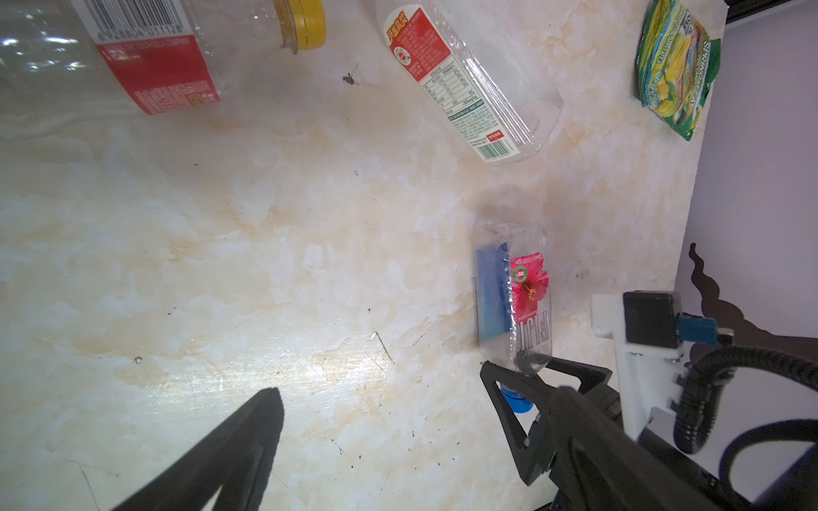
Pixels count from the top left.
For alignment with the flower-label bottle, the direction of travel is right.
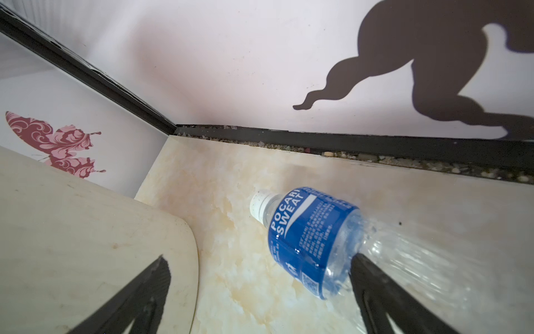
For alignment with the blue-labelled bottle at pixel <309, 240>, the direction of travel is right.
